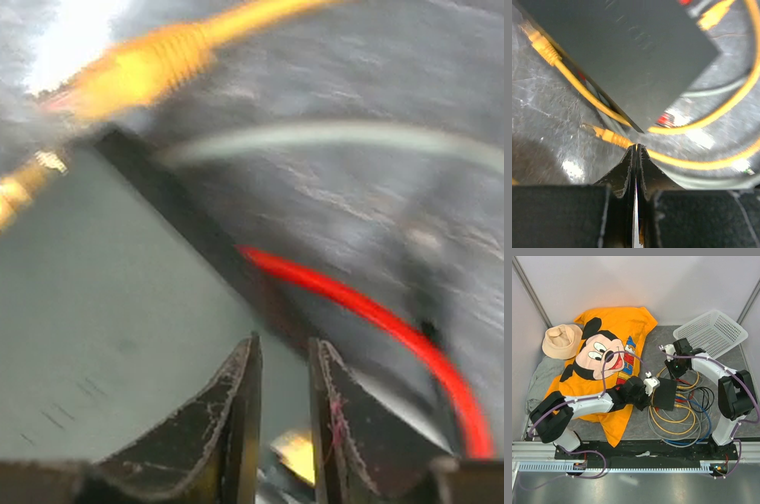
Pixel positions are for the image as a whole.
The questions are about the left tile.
Aligning the TCP with the switch at <36, 346> requires a shift to the left.
The along-axis distance from the fingertips to the switch at <36, 346> works out to 1.2 centimeters.
